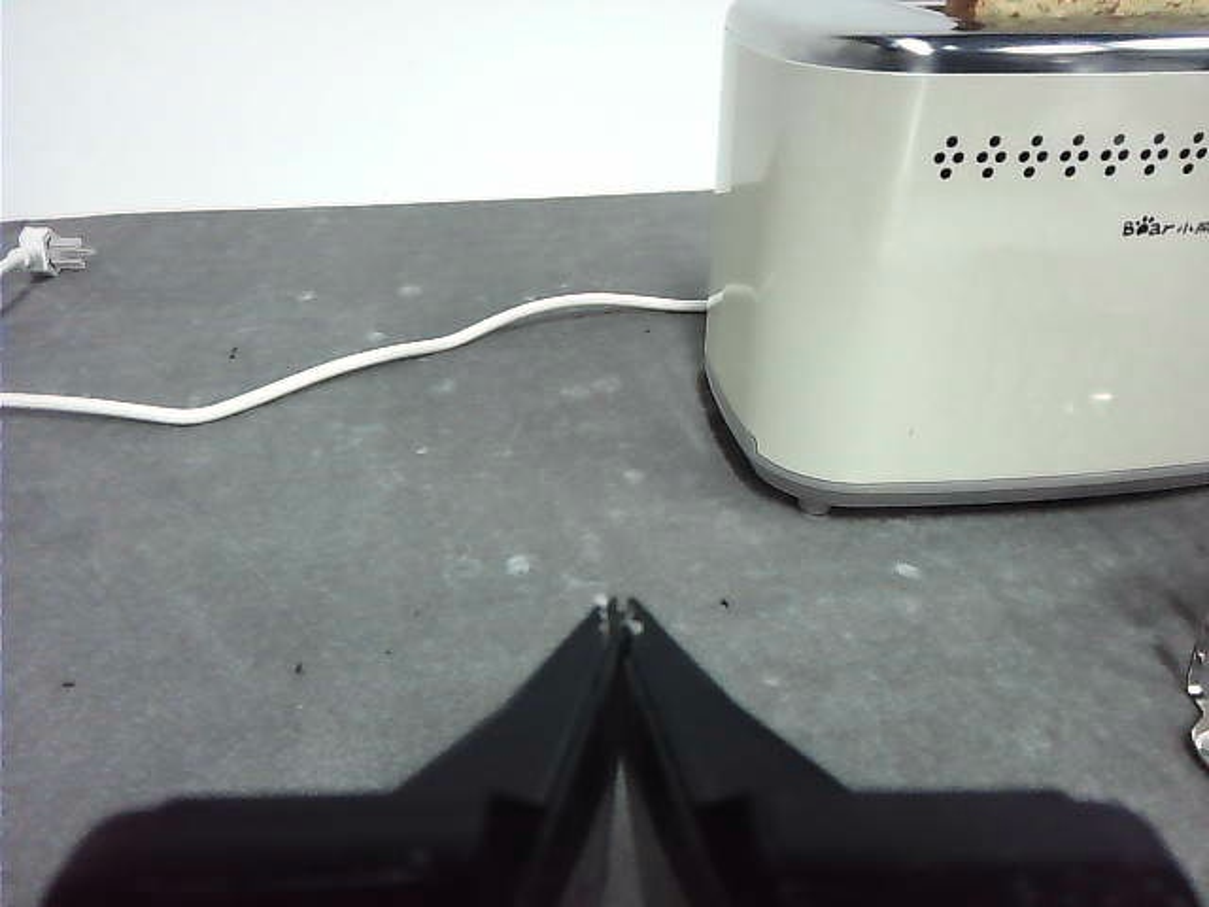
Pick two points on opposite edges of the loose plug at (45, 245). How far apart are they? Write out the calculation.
Real size ≈ 3.4 cm
Edges: (45, 226), (47, 277)
Size in pixels = √((47 - 45)² + (277 - 226)²) = 51 px
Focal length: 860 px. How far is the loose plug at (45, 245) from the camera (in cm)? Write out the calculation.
Distance from the camera = focal length · real size / size in pixels = 860 · 3.4 / 51 = 57.3 cm
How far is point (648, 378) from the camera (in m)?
0.447
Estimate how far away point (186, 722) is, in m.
0.262
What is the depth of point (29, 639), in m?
0.291
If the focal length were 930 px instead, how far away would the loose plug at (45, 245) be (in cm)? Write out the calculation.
Distance from the camera = focal length · real size / size in pixels = 930 · 3.4 / 51 = 62.0 cm
